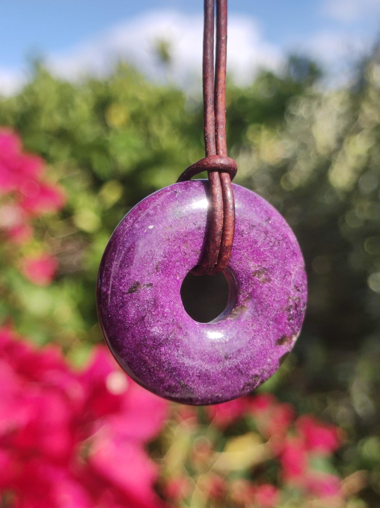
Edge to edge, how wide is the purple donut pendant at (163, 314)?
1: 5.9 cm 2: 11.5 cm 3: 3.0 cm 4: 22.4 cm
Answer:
3
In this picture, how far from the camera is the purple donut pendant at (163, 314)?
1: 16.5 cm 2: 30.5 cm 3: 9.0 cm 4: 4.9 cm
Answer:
3
